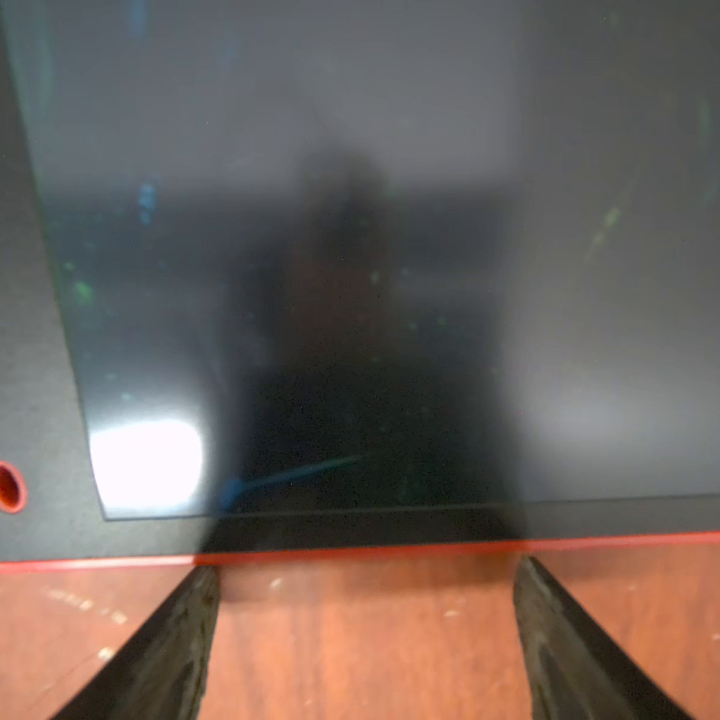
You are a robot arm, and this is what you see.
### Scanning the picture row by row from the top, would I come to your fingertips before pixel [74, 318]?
No.

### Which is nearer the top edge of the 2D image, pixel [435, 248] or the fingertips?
Pixel [435, 248] is closer to the top edge than the fingertips.

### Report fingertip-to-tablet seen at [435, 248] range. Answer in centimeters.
The fingertips are 7.3 centimetres from the tablet seen at [435, 248].

